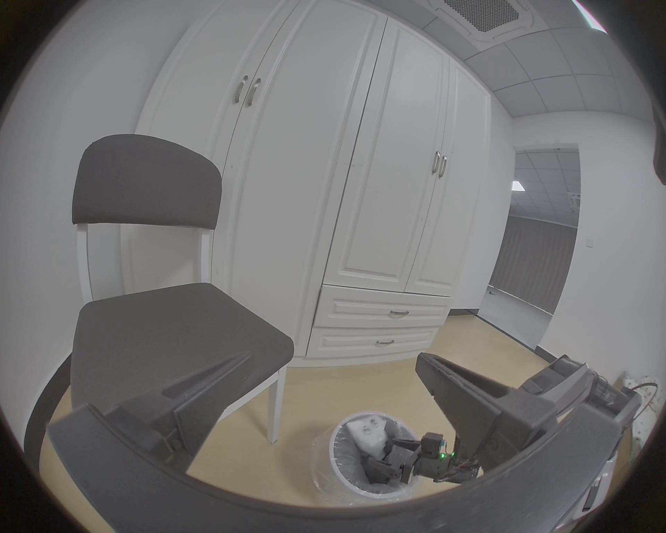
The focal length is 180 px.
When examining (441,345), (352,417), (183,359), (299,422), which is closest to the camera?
(183,359)

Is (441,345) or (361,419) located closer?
(361,419)

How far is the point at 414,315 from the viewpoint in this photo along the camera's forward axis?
855 mm

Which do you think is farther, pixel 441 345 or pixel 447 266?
pixel 441 345

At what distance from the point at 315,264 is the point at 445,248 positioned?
0.649m

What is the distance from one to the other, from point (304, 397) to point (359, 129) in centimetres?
104.2

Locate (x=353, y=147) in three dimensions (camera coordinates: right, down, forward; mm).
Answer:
(72, -417, 554)

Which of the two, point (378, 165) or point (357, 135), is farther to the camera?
point (378, 165)

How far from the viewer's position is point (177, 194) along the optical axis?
33.9 centimetres

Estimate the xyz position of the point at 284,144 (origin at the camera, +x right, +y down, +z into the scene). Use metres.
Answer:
(-0.153, -0.390, 0.496)

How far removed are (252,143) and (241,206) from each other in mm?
205

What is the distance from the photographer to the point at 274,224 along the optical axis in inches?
22.28

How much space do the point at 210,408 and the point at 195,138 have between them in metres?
0.697

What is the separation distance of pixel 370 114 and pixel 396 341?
3.428 feet

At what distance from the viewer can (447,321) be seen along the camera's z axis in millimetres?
1719

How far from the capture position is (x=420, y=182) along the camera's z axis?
2.176ft

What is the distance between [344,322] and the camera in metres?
0.746

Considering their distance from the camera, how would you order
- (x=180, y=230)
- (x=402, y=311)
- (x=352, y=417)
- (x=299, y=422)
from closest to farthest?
1. (x=352, y=417)
2. (x=180, y=230)
3. (x=299, y=422)
4. (x=402, y=311)

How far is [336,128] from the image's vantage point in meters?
0.519

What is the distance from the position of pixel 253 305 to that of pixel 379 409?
0.676m

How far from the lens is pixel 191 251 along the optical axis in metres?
0.504

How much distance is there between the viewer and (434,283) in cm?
85.7

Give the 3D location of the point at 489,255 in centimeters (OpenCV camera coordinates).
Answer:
(196.3, -15.2, 180.0)
